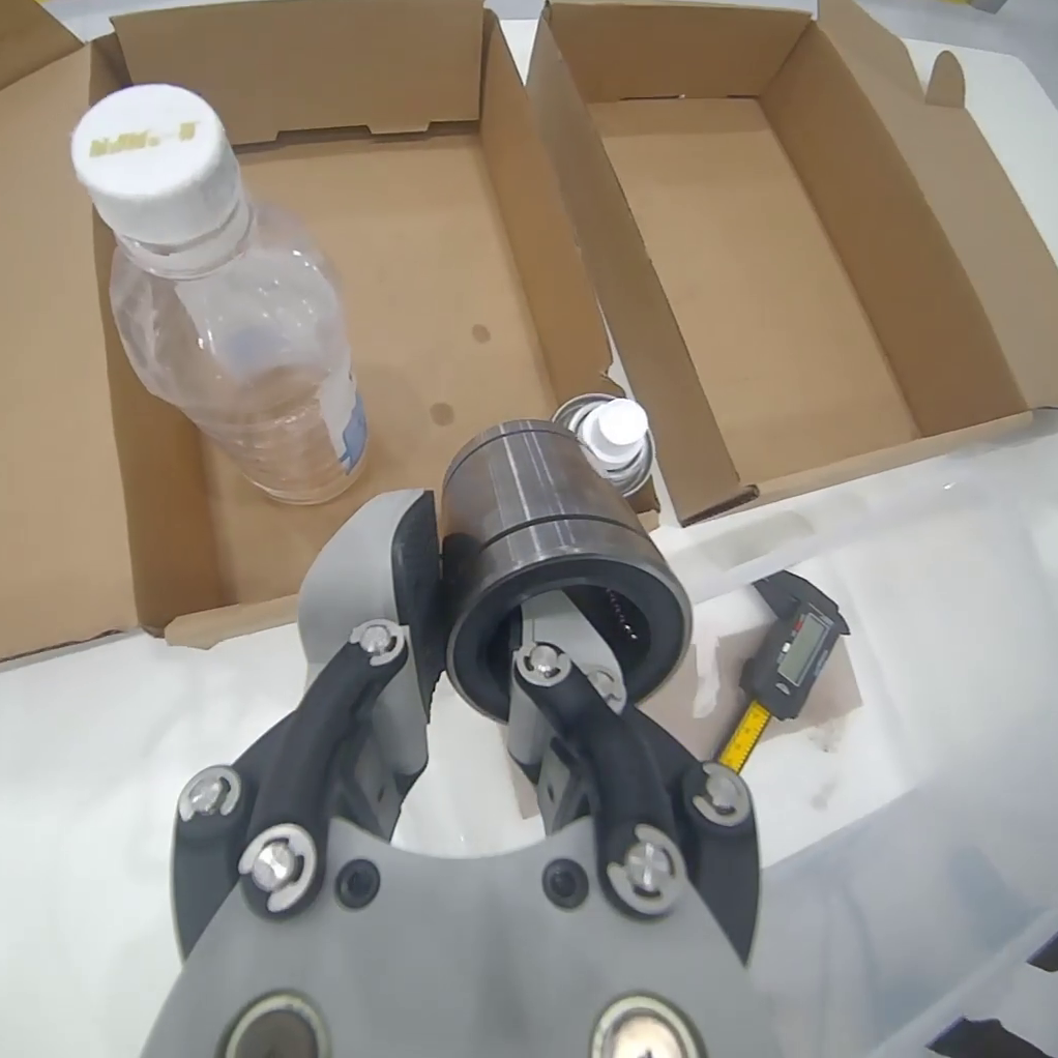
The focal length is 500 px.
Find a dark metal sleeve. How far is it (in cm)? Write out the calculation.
Pixel: (555, 525)
Endpoints: (442, 580), (659, 550)
Size in pixels = sqrt((659 - 442)^2 + (580 - 550)^2) = 219 px
Actual size: about 5.0 cm
Depth = focal length * actual size / size in pixels = 500 * 5.0 / 219 = 11.4 cm
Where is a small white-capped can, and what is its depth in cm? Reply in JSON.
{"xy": [611, 435], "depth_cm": 16.8}
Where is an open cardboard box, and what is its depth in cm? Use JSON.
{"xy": [451, 275], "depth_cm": 30.0}
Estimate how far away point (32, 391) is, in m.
0.20
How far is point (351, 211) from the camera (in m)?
0.30
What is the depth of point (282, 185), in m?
0.30
